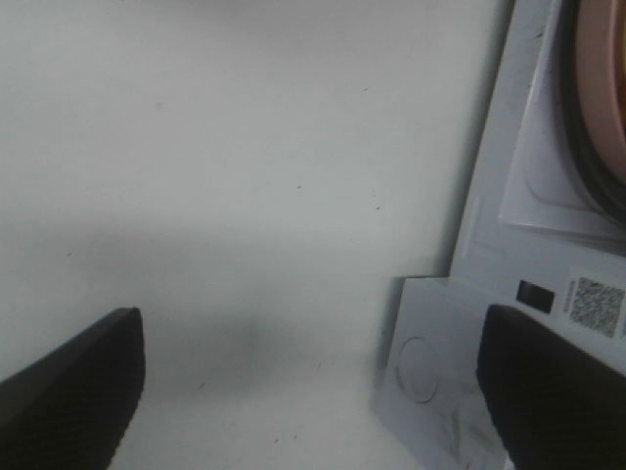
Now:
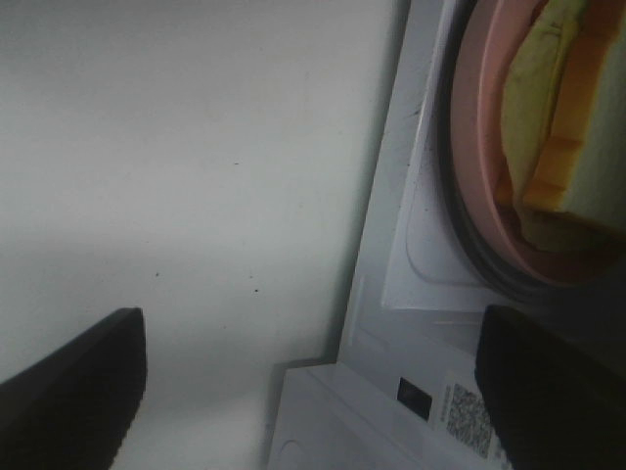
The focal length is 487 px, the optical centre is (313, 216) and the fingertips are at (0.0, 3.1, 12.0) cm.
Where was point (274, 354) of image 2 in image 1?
[391, 269]
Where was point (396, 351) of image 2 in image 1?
[516, 257]
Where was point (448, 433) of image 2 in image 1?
[572, 321]
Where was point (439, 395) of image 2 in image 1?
[563, 289]
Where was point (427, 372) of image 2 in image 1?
[550, 271]
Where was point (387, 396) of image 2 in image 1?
[506, 298]
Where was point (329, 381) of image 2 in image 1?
[446, 289]
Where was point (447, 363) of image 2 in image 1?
[572, 261]
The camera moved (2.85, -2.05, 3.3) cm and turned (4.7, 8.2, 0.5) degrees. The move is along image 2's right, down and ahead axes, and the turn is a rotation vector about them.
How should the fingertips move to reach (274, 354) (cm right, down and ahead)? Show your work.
Match in image 1: (391, 269)
Lens distortion: small
Without the rotation = (391, 269) rotated by (-4.7, -8.2, -0.5) degrees = (322, 309)
Disparity in x = 322 - 274 = 48 px
Pixels from centre = 322 - 313 = 9 px
Depth = (focal length · move right - pixels from centre · move ahead) / disparity = (487 · 2.85 - 9 · 3.3) / 48 = (1387.95 - 29.7) / 48 = 1358.25 / 48 = 28.3 cm
Right of the camera = (x - centre x) · depth / focal length = (274 - 313) · 28.3 / 487 = -2.3 cm
Down from the camera = (y - centre y) · depth / focal length = (354 - 216) · 28.3 / 487 = 8.0 cm
Offset = (right, down, depth) - fingertips = (-2.3, 8.0, 28.3) - (0.0, 3.1, 12.0) = (-2.3, 4.9, 16.3) cm
Would closing now pinch that exact spot? no
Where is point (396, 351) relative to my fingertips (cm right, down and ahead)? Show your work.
Match in image 1: (516, 257)
Lens distortion: small
Without the rotation = (516, 257) rotated by (-4.7, -8.2, -0.5) degrees = (440, 293)
Disparity in y = 293 - 351 = -58 px
Pixels from centre = 293 - 216 = 77 px
Depth = (focal length · move down - pixels from centre · move ahead) / disparity = (487 · (-2.05) - 77 · 3.3) / (-58) = (-998.35 - 254.1) / (-58) = -1252.45 / (-58) = 21.6 cm
Right of the camera = (x - centre x) · depth / focal length = (396 - 313) · 21.6 / 487 = 3.7 cm
Down from the camera = (y - centre y) · depth / focal length = (351 - 216) · 21.6 / 487 = 6.0 cm
Offset = (right, down, depth) - fingertips = (3.7, 6.0, 21.6) - (0.0, 3.1, 12.0) = (3.7, 2.9, 9.6) cm
Would closing now pinch that exact spot? no
